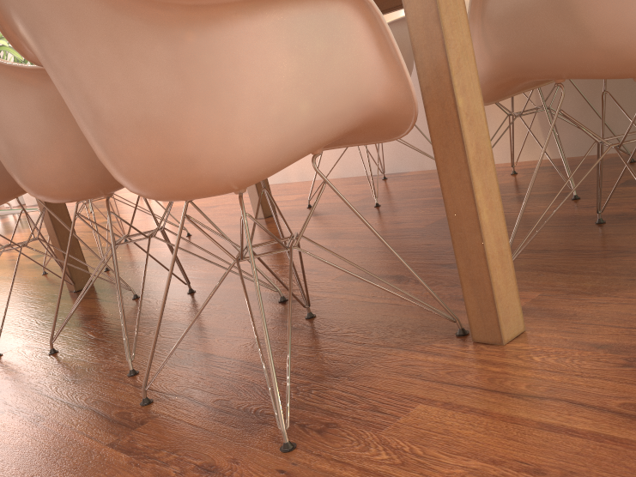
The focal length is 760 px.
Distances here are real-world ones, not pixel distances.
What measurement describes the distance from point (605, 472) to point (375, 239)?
64.7 inches

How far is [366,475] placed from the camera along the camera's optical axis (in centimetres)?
109

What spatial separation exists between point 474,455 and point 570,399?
0.66 feet

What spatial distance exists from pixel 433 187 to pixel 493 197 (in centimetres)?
186

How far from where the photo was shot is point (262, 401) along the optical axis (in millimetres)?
1460

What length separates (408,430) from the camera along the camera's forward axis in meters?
1.20

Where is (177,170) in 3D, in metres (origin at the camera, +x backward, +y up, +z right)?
(-1.26, 0.11, -0.23)

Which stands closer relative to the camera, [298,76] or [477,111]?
[298,76]

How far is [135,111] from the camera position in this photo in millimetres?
1221

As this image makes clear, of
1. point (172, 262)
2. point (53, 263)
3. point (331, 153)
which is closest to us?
point (172, 262)

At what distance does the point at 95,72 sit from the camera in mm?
1216

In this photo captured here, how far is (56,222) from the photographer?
2904mm

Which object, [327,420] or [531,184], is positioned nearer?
[327,420]

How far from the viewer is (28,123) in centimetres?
176

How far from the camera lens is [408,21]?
135 centimetres

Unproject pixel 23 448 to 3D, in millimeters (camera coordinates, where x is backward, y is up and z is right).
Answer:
(-1530, -426, -597)

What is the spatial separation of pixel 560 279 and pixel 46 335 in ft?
5.18

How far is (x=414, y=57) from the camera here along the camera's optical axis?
4.49ft

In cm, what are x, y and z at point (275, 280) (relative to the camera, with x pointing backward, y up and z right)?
(-235, -13, -13)

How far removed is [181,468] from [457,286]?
0.87 m

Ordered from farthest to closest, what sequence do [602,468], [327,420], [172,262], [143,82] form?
[172,262]
[327,420]
[143,82]
[602,468]

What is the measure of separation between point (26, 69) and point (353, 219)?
5.10 feet

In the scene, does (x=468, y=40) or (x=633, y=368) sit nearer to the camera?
(x=633, y=368)
